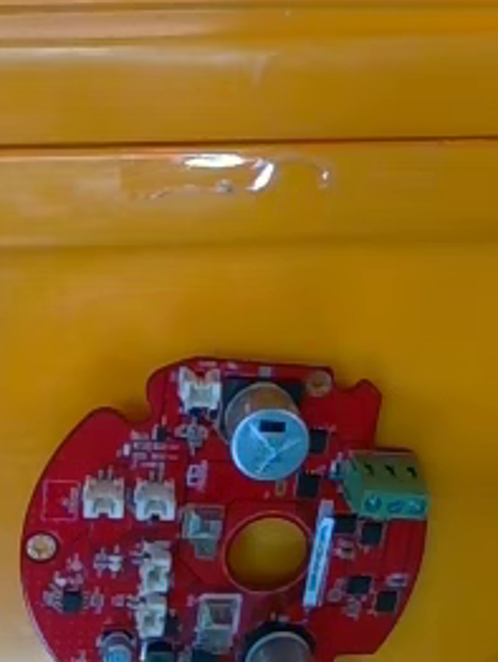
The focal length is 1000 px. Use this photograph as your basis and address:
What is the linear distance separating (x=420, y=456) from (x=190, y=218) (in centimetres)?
10.5

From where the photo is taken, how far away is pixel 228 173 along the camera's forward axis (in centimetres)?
14.7

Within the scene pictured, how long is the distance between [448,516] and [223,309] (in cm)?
7.3

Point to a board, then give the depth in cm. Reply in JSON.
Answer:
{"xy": [228, 547], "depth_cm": 22.9}

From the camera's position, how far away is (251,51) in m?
0.143

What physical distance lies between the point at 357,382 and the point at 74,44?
0.349 ft

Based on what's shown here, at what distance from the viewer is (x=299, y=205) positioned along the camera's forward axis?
14.8 cm

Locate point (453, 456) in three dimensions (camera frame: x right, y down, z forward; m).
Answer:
(0.048, 0.029, 0.231)

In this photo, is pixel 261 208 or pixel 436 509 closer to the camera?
pixel 261 208

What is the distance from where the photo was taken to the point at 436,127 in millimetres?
145

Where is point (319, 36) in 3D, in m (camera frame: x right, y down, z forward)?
(0.011, -0.044, 0.145)

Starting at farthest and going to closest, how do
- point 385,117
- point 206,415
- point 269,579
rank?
1. point 269,579
2. point 206,415
3. point 385,117

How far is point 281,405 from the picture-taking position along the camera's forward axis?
20.5cm

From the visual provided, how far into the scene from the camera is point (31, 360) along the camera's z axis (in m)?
0.226

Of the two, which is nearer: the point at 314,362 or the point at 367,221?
the point at 367,221

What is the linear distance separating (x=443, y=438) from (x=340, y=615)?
4.9 cm

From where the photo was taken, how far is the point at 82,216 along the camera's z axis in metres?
0.151

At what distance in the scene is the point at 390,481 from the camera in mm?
219
